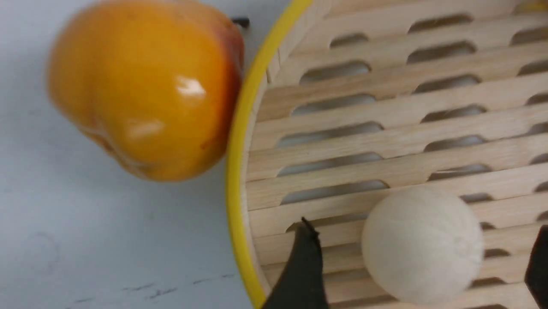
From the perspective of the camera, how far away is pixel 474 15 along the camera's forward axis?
19.7cm

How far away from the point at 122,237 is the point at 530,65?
243 mm

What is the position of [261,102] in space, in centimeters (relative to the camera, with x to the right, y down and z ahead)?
(-0.7, -2.8, 19.0)

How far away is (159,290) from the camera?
0.760 feet

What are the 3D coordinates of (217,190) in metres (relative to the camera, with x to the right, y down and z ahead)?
(-0.035, 0.018, 0.231)

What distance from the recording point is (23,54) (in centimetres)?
23.7

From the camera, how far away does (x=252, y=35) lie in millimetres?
225

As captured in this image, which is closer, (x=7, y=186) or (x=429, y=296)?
(x=429, y=296)

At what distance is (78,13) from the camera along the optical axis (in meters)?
0.167

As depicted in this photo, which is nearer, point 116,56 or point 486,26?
point 116,56

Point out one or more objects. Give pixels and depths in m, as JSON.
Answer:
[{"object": "bun", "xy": [421, 244], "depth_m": 0.161}]

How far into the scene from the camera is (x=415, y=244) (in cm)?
16.1

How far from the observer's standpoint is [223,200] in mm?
231

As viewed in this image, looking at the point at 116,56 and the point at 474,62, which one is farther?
the point at 474,62

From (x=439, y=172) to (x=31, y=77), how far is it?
24.1 cm

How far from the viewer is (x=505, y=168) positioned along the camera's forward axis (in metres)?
0.192

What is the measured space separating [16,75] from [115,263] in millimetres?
130

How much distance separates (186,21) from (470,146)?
0.483ft
